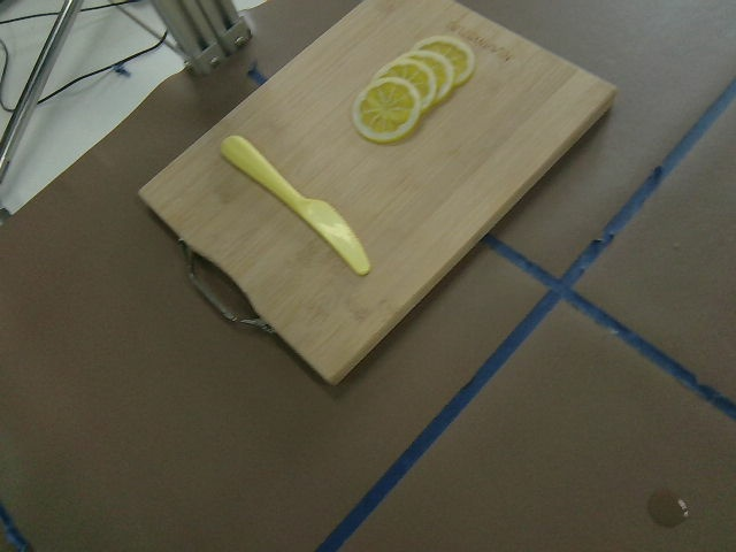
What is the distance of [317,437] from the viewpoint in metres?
0.370

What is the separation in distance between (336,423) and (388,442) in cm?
3.8

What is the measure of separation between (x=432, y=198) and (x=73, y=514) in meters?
0.347

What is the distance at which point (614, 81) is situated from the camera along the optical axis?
0.450 meters

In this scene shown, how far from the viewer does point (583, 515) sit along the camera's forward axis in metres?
0.327

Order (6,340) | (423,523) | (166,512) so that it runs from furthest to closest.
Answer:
(6,340) > (166,512) > (423,523)

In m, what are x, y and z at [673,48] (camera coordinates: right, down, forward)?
(0.260, -0.196, 0.454)

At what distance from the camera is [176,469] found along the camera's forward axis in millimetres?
377

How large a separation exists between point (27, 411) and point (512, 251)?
0.391m

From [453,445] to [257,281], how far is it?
186mm

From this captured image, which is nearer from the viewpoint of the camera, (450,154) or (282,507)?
(282,507)

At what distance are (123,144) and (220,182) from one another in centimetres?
12.6

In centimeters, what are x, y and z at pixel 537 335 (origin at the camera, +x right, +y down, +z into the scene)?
(11.8, 3.9, 37.5)

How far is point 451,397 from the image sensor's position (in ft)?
1.203

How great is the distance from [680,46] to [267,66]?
367mm

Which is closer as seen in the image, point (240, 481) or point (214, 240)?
point (240, 481)

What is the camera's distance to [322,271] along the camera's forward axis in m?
0.403

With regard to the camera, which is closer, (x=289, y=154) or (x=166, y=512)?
(x=166, y=512)

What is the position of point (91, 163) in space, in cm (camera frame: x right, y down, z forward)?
(-25.8, -10.8, 49.8)

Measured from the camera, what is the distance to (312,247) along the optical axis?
0.412 m

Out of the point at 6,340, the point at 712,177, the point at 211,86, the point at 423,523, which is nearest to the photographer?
the point at 423,523

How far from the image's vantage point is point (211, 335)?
0.412 m

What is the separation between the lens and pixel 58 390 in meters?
0.414
